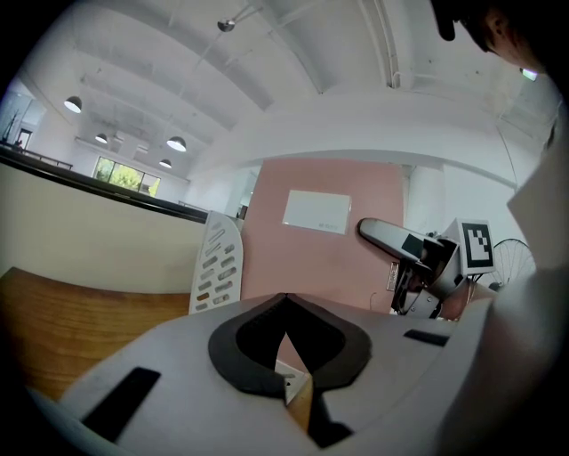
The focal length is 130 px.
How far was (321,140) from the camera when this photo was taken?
1.564 m

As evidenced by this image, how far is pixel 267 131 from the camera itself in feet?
7.392

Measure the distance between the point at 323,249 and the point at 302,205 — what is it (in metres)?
0.066

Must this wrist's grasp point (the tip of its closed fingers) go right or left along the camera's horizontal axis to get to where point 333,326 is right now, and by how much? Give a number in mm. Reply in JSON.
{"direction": "right", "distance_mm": 18}

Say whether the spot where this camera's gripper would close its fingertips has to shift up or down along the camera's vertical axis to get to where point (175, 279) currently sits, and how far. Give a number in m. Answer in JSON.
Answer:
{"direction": "down", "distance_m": 0.115}

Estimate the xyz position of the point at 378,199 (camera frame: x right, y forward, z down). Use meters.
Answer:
(0.120, 0.152, -0.035)

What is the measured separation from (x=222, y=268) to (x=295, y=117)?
261.0cm

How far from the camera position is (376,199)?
0.501 ft

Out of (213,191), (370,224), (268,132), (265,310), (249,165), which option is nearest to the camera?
(265,310)

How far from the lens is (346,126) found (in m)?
1.390

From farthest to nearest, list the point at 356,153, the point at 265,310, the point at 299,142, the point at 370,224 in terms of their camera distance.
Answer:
1. the point at 299,142
2. the point at 356,153
3. the point at 370,224
4. the point at 265,310

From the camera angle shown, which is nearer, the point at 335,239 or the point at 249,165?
the point at 335,239

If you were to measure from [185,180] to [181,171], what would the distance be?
37.7 cm

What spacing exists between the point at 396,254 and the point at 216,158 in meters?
4.159

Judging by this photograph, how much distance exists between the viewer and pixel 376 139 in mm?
1164

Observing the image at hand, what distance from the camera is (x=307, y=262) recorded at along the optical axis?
156 millimetres

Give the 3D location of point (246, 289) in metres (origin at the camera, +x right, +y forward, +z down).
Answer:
(-0.052, 0.169, 0.084)

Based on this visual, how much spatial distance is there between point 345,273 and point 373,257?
39 mm

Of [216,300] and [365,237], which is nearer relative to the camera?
[365,237]

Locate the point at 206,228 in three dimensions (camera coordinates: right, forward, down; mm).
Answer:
(-141, 222, 2)

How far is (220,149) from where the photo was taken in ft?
10.543

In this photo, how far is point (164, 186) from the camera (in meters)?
3.927

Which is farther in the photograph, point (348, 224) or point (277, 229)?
point (277, 229)

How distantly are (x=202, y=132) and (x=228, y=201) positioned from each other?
248.1 cm

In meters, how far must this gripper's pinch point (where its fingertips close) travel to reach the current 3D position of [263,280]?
0.066

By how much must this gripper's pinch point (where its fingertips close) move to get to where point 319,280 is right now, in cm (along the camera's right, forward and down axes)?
(3.2, 3.9, 0.9)

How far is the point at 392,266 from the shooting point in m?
0.130
